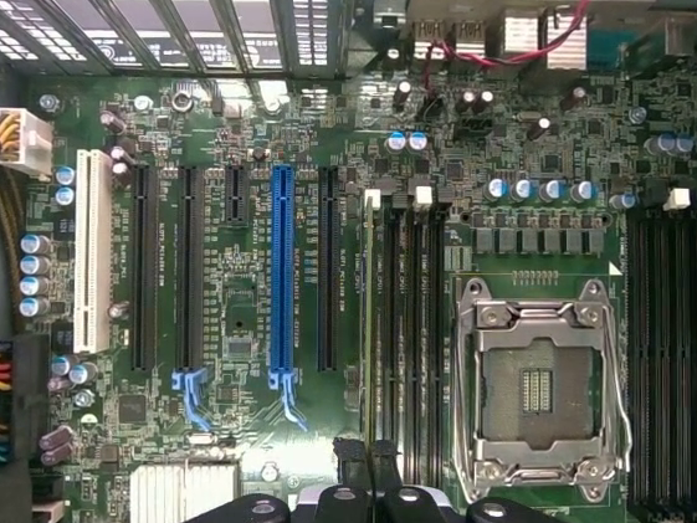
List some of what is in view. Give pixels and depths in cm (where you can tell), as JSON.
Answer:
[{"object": "ram", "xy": [368, 331]}, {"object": "CPU socket", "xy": [539, 386], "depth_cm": 22.2}]

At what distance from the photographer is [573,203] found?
230 mm

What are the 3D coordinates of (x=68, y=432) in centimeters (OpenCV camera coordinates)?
(-12.4, 7.6, 21.2)

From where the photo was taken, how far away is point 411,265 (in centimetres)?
22.3

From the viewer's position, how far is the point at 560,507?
8.78 inches

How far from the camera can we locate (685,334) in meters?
0.23

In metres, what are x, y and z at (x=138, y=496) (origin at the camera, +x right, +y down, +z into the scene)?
(-0.090, 0.101, 0.205)

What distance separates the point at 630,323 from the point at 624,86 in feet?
0.37

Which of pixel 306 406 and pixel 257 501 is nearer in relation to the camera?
pixel 257 501

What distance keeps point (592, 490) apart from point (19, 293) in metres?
0.28

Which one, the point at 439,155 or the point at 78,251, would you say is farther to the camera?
the point at 439,155

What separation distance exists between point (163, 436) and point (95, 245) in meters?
0.09

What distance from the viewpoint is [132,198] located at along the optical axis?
212 mm

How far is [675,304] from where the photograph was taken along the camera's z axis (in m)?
0.23

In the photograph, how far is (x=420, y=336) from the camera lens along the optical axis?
221 millimetres

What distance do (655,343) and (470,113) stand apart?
5.38 inches

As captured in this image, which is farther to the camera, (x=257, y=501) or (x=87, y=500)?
(x=87, y=500)

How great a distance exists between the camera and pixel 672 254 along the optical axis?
228mm
